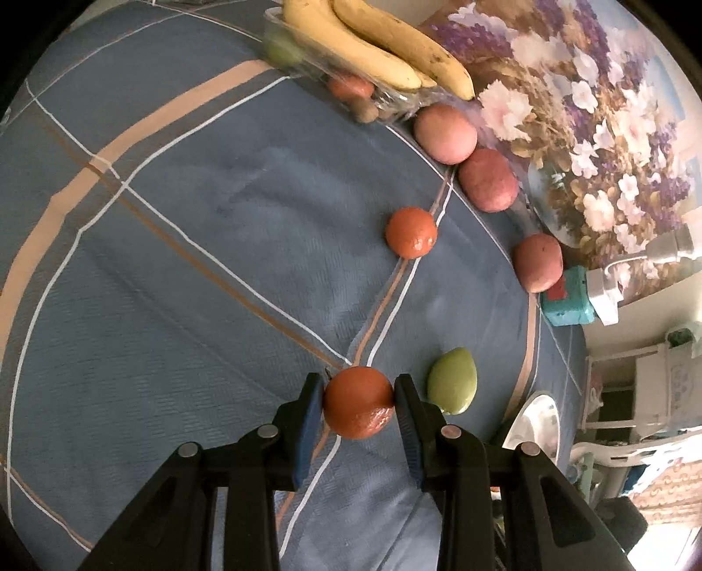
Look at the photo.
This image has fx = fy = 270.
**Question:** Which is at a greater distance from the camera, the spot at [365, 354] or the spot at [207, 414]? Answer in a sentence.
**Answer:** The spot at [365, 354] sits farther back.

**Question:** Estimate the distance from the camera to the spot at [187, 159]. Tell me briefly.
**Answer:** 4.9 inches or so.

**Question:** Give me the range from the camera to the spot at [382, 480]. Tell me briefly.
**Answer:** Depth: 6.3 inches.

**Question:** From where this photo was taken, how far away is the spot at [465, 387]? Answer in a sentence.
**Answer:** It's 6.8 inches away.

